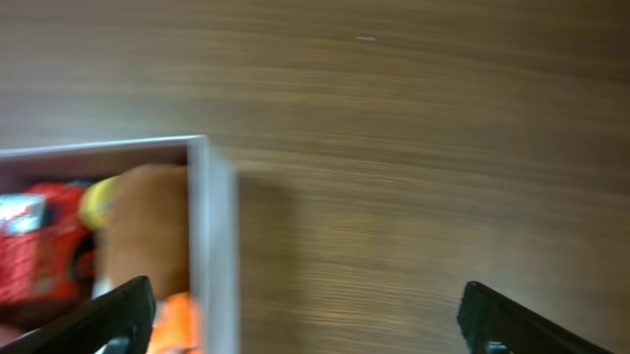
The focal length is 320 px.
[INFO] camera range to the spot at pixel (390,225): 11.5 in
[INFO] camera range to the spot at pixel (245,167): 12.2 in
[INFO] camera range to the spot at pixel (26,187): 10.6 in
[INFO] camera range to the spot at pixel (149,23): 14.0 in
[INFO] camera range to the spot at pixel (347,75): 13.1 in
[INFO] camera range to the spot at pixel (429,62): 13.2 in
